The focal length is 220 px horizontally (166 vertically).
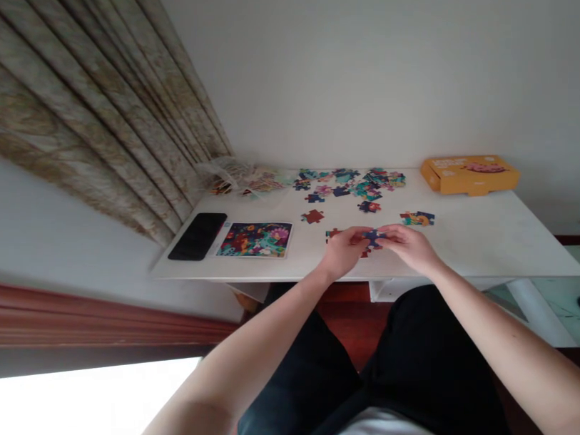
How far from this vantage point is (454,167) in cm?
54.2

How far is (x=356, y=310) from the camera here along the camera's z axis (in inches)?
40.45

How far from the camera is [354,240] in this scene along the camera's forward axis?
0.430 metres

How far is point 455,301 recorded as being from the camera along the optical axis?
31.2 cm

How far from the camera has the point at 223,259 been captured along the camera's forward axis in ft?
1.780

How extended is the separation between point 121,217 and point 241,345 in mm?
382

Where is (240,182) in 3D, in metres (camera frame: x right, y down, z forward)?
(-0.129, -0.132, 0.654)

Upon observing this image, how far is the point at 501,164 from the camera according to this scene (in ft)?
1.687

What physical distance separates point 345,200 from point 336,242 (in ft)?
0.825

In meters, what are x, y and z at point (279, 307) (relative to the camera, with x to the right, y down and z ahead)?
(-0.009, 0.167, 0.337)

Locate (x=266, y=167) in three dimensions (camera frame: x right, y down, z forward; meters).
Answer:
(-0.068, -0.210, 0.712)

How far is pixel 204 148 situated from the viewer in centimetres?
65.6

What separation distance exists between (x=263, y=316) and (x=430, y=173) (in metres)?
0.604

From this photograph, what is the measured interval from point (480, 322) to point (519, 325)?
47 millimetres

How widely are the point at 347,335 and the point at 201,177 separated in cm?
99.4

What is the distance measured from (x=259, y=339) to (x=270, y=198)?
1.443 feet

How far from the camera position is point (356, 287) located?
1.130 metres

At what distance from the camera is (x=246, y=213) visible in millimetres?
633
